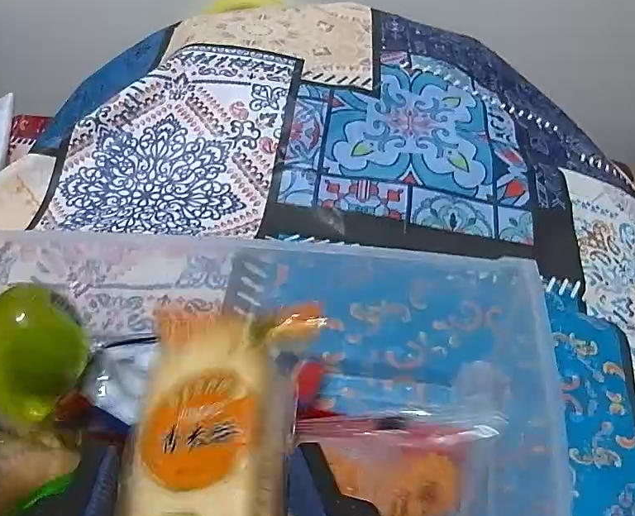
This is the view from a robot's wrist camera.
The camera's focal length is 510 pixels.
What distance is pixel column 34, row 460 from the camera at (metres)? 0.122 m
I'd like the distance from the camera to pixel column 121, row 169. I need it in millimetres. 367 mm
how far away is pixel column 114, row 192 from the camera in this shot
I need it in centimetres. 36.0 cm
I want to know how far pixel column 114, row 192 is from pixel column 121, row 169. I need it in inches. 0.8 in
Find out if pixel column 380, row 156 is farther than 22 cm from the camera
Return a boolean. true
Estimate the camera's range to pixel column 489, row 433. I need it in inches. 6.1 in
